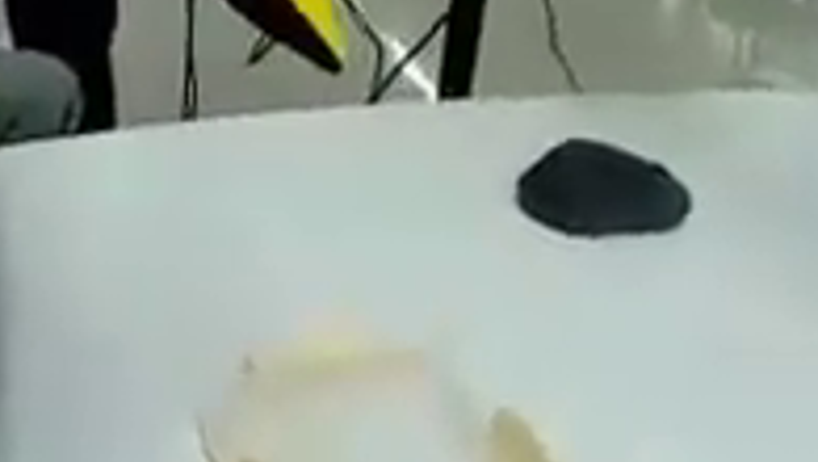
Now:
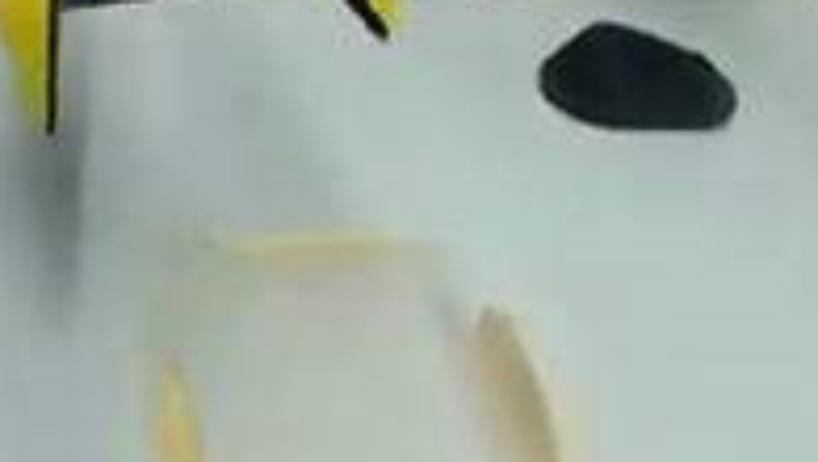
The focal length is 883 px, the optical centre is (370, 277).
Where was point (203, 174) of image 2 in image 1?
[227, 291]
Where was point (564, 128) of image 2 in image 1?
[540, 237]
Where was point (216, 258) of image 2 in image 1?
[251, 369]
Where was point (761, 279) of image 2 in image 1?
[725, 360]
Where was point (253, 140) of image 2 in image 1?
[268, 258]
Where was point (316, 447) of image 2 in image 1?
out of view
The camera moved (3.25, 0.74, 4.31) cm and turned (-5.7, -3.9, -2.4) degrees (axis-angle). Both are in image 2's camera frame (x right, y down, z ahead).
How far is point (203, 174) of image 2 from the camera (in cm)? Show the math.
In image 1: (227, 291)
Lens distortion: small
With the camera's turn undone = (227, 291) rotated by (5.7, 3.9, 2.4) degrees = (289, 199)
Disparity in x = 289 − 203 = 86 px
Pixels from centre = 289 − 370 = -81 px
Depth = (focal length × move right − pixels from centre × move ahead) ÷ disparity = (883 × 3.25 − (-81) × 4.31) ÷ 86 = (2869.75 − (-349.11)) ÷ 86 = 3218.86 ÷ 86 = 37.4 cm
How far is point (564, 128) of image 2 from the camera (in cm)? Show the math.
In image 1: (540, 237)
Lens distortion: small
With the camera's turn undone = (540, 237) rotated by (5.7, 3.9, 2.4) degrees = (609, 156)
Disparity in x = 609 − 564 = 45 px
Pixels from centre = 609 − 370 = 239 px
Depth = (focal length × move right − pixels from centre × move ahead) ÷ disparity = (883 × 3.25 − 239 × 4.31) ÷ 45 = (2869.75 − 1030.09) ÷ 45 = 1839.66 ÷ 45 = 40.9 cm
